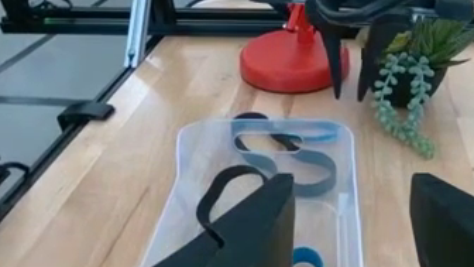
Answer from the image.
**Question:** If the gripper must move toward the green artificial plant @ (419, 68), should it shift left or right in the camera image?
**Answer:** right

**Question:** Suppose the green artificial plant @ (419, 68) was the goal and the gripper had been traveling to the left as the camera sees it. Has it stopped short or overshot?
**Answer:** overshot

